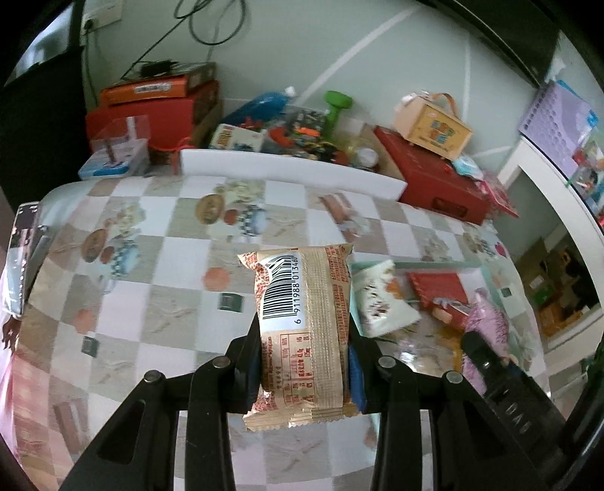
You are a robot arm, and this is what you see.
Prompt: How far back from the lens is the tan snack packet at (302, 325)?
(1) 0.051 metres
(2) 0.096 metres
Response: 2

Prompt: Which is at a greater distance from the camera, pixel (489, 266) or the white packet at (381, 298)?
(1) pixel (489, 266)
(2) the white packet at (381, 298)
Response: 1

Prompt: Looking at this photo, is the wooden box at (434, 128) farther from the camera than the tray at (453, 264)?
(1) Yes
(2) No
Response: 1

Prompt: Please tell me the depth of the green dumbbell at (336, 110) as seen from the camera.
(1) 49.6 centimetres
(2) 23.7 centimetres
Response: 1

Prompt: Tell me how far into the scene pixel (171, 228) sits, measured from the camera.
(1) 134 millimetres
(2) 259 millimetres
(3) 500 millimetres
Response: 2

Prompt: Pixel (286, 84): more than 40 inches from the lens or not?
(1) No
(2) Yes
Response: 1

